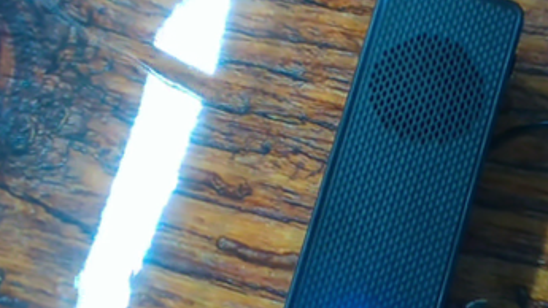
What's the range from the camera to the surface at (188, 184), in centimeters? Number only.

36

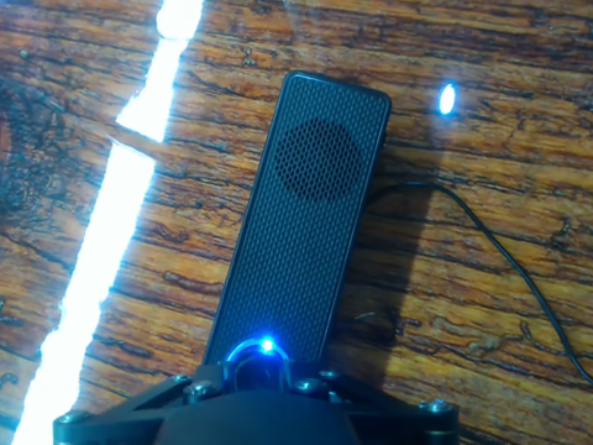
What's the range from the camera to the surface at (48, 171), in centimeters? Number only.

37

